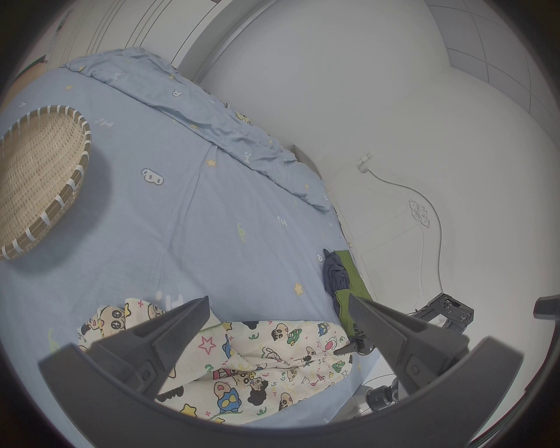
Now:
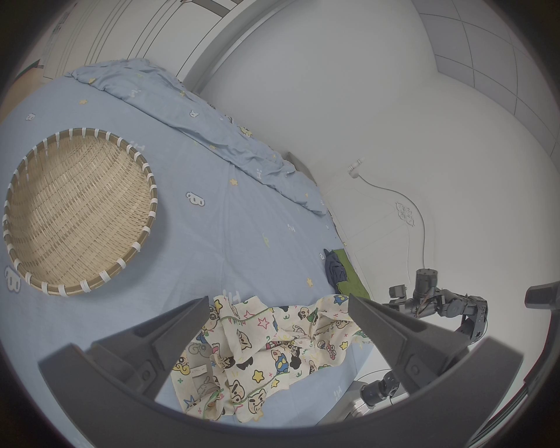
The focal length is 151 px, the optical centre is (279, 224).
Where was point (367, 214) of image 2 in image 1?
[376, 213]
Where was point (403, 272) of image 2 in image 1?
[415, 279]
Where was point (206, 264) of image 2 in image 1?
[141, 253]
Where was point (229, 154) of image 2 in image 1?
[212, 134]
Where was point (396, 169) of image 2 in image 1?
[410, 163]
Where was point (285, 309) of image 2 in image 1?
[252, 325]
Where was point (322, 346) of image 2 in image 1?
[303, 378]
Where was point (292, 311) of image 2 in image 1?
[264, 329]
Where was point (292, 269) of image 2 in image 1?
[274, 271]
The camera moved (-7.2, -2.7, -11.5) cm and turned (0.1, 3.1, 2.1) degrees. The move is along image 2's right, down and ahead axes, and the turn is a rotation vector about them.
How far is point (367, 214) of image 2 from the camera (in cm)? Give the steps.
Same point in image 1: (376, 213)
Lens distortion: too large to triangulate
Estimated depth ≈ 115.6 cm
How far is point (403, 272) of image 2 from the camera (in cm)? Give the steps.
Same point in image 1: (415, 279)
Lens distortion: too large to triangulate
Estimated depth ≈ 84.4 cm
